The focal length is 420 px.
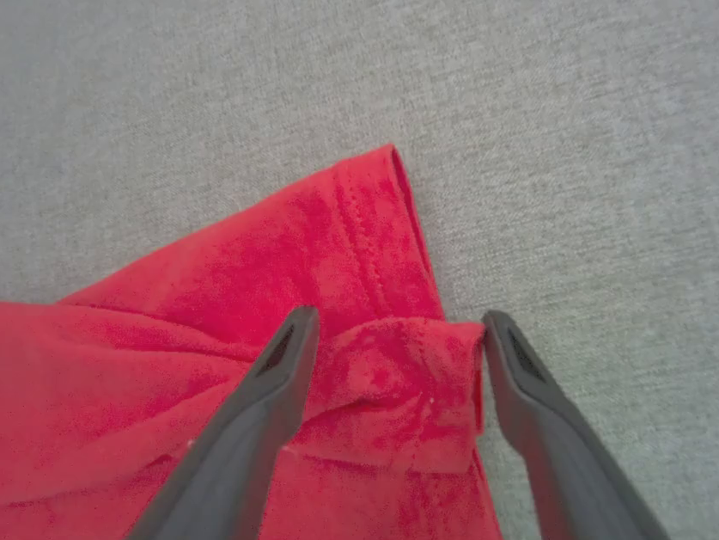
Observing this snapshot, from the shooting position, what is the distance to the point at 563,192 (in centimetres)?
11.0

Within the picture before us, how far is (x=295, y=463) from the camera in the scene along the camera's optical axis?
118 mm

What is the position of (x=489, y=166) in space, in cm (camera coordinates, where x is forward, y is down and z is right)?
(11.7, -2.9, 3.6)

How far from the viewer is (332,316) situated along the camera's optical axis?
0.115 meters

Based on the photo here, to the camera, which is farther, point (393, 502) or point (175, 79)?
point (175, 79)

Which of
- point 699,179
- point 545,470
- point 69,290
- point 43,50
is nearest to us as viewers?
point 545,470

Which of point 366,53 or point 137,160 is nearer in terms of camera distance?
point 366,53

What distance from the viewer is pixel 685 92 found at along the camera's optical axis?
0.106m

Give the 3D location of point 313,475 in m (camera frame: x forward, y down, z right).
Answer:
(0.116, 0.056, -0.012)

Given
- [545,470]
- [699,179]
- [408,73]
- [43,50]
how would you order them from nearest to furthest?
[545,470]
[699,179]
[408,73]
[43,50]

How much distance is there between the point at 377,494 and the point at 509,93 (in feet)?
0.380

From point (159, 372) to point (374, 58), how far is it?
0.376 feet

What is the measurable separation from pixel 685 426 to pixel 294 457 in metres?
0.100

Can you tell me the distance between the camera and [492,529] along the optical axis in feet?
0.329

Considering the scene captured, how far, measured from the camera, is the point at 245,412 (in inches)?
2.82

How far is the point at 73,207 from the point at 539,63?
17.0cm

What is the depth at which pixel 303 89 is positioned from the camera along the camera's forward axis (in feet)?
0.462

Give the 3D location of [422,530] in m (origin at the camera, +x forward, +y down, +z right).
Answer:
(0.104, 0.066, 0.016)

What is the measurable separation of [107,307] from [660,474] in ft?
0.535

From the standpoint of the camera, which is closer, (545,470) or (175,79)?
(545,470)

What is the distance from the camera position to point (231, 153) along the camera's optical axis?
14.5 centimetres

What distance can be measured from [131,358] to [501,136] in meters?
0.124

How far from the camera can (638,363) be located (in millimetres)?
100
